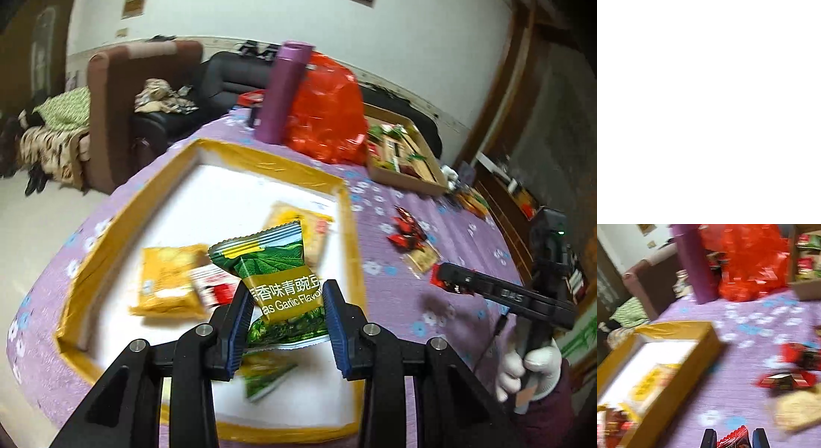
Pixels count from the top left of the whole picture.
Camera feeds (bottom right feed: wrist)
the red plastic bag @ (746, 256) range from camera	36.3 cm
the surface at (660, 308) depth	145.6 cm
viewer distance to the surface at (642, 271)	130.2 cm
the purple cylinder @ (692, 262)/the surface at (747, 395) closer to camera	the surface at (747, 395)
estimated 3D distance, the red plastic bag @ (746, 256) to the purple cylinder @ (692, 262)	12.2 cm
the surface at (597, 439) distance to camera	22.3 cm
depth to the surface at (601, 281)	283.8 cm
